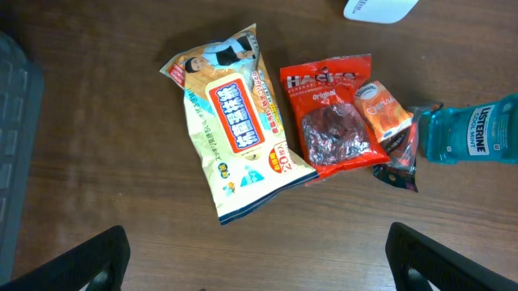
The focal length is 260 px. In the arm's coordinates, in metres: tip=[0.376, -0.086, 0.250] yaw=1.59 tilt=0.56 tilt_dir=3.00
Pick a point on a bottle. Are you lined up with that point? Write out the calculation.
Bottle: pixel (472, 134)
Where the gripper would land: (239, 190)
Offset right in the image ≈ 0.267 m
Offset up in the image ≈ 0.068 m
Image right, in the arm's axes = (cos(yaw), sin(yaw)) = (cos(1.59), sin(1.59)) = (-0.019, 1.000)
Image up, in the arm's axes = (-sin(yaw), cos(yaw)) = (-1.000, -0.019)
Move = offset right × image right + offset up × image up = 0.267 × (-0.019, 1.000) + 0.068 × (-1.000, -0.019) = (-0.073, 0.266) m
Target = tip + move = (0.376, -0.086) + (-0.073, 0.266) = (0.303, 0.180) m
Length of the move = √((-0.073)² + 0.266²) = 0.276 m
Lined up (within 0.02 m)? 0.276 ≥ 0.02, so no
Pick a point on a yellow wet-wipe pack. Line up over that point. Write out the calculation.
Yellow wet-wipe pack: pixel (252, 166)
Where the gripper would land: (239, 190)
Offset right in the image ≈ 0.016 m
Offset up in the image ≈ 0.030 m
Image right, in the arm's axes = (cos(yaw), sin(yaw)) = (cos(1.59), sin(1.59)) = (-0.019, 1.000)
Image up, in the arm's axes = (-sin(yaw), cos(yaw)) = (-1.000, -0.019)
Move = offset right × image right + offset up × image up = 0.016 × (-0.019, 1.000) + 0.030 × (-1.000, -0.019) = (-0.030, 0.015) m
Target = tip + move = (0.376, -0.086) + (-0.030, 0.015) = (0.346, -0.071) m
Length of the move = √((-0.030)² + 0.015²) = 0.034 m
Already lined up (within 0.02 m)? 0.034 ≥ 0.02, so no
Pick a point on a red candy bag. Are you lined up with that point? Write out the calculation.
Red candy bag: pixel (322, 83)
Where the gripper would land: (239, 190)
Offset right in the image ≈ 0.103 m
Offset up in the image ≈ 0.136 m
Image right, in the arm's axes = (cos(yaw), sin(yaw)) = (cos(1.59), sin(1.59)) = (-0.019, 1.000)
Image up, in the arm's axes = (-sin(yaw), cos(yaw)) = (-1.000, -0.019)
Move = offset right × image right + offset up × image up = 0.103 × (-0.019, 1.000) + 0.136 × (-1.000, -0.019) = (-0.138, 0.100) m
Target = tip + move = (0.376, -0.086) + (-0.138, 0.100) = (0.238, 0.014) m
Length of the move = √((-0.138)² + 0.100²) = 0.170 m
Lined up (within 0.02 m)? 0.170 ≥ 0.02, so no
